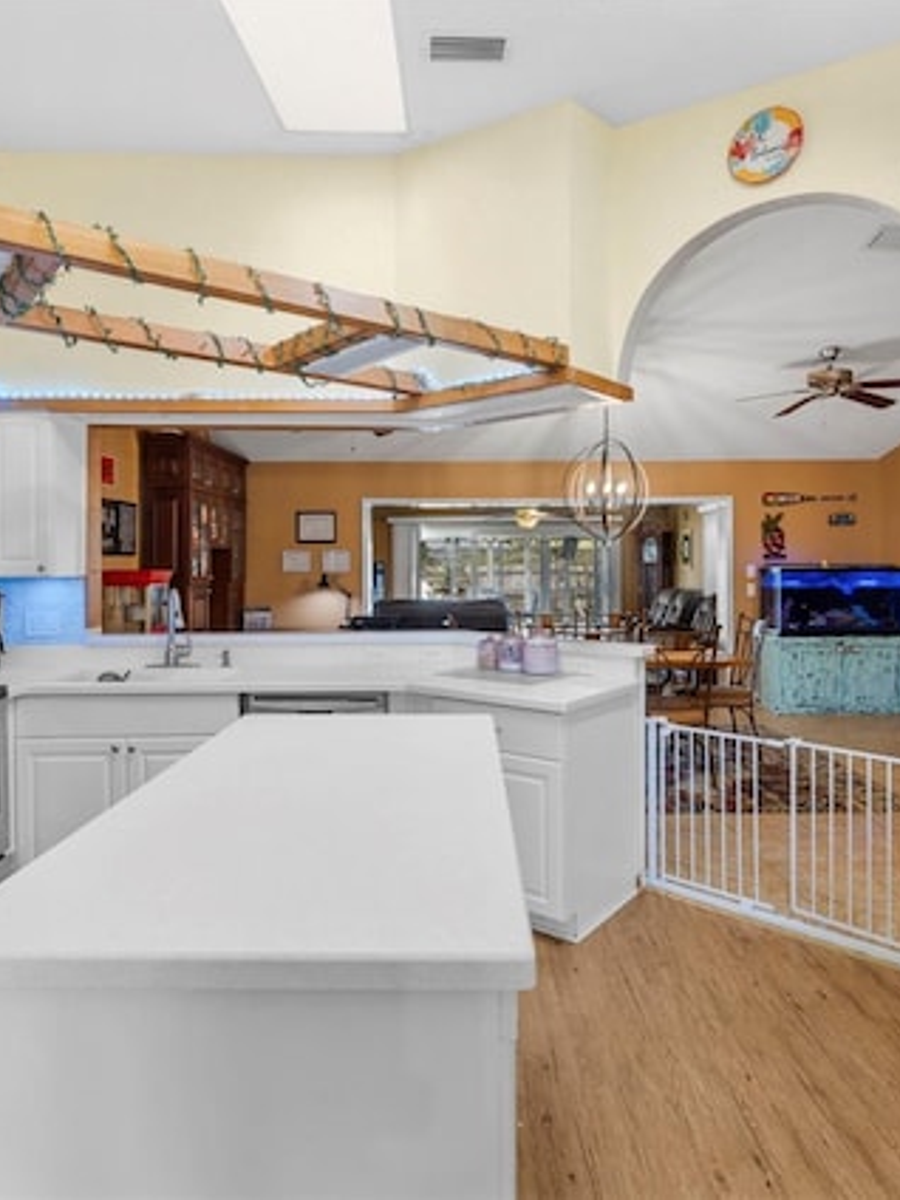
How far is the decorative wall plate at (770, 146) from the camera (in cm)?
276.4
